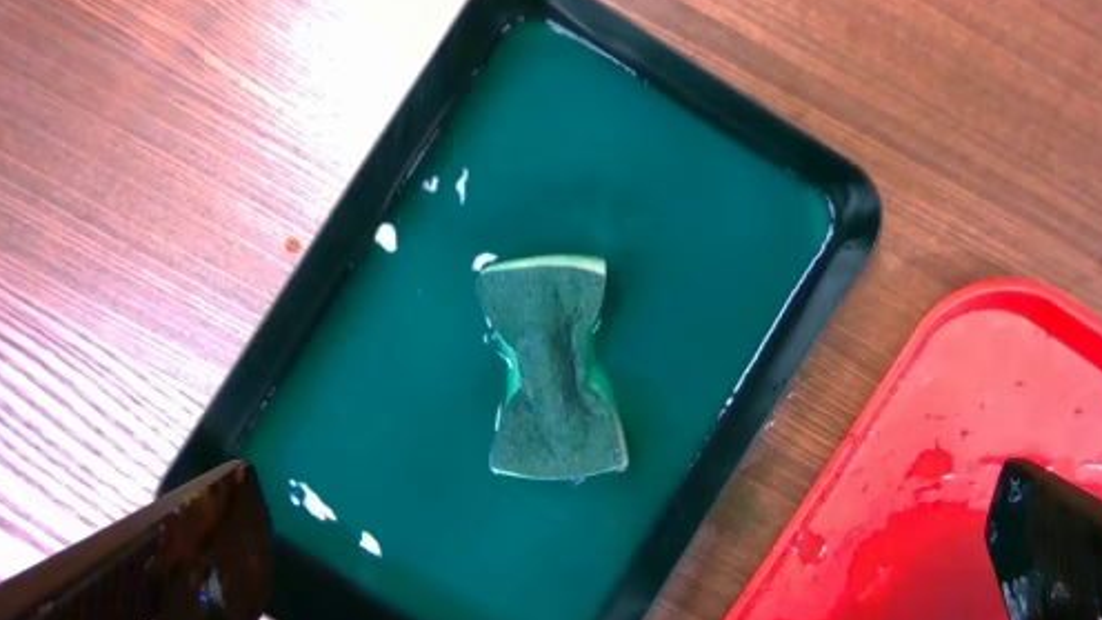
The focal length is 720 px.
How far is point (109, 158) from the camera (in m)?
0.314
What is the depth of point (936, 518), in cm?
32.2
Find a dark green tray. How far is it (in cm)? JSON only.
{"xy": [569, 145], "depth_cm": 32.0}
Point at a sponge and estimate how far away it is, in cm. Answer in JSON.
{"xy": [558, 441], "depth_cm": 29.5}
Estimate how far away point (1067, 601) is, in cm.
8.1
